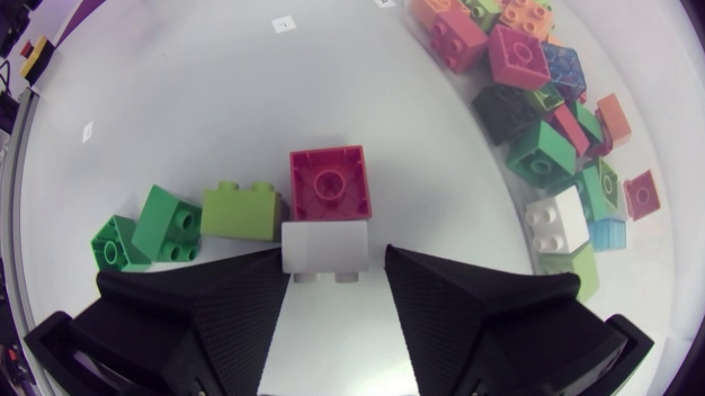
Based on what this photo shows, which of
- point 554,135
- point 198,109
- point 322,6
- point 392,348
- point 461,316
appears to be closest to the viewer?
point 461,316

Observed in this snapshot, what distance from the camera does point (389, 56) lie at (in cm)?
14.9

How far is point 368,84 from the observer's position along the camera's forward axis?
14.3 cm

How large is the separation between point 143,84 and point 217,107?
0.291ft

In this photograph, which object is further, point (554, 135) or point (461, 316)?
point (554, 135)

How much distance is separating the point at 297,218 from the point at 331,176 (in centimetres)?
2.3

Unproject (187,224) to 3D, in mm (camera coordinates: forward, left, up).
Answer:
(100, 76, -13)

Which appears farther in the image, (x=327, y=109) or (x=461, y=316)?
(x=327, y=109)

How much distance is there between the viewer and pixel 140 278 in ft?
0.150

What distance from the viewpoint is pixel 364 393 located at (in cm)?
10.7

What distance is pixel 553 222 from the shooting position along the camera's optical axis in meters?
0.099

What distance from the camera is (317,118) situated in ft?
0.447

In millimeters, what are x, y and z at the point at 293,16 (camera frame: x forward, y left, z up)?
(154, 44, 137)

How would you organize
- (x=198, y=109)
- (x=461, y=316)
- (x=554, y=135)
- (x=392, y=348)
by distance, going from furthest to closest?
(x=198, y=109) > (x=392, y=348) > (x=554, y=135) > (x=461, y=316)

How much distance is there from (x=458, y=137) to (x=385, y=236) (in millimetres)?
73

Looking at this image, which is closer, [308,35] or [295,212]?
[295,212]

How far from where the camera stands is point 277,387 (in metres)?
0.105

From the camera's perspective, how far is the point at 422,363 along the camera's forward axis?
7.7 centimetres

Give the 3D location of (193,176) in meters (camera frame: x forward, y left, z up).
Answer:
(0.126, 0.091, 0.012)

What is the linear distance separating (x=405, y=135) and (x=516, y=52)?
0.075 meters

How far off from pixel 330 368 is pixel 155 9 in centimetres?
36.3

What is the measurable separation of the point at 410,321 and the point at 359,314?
33mm

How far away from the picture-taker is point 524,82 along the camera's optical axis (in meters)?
0.085
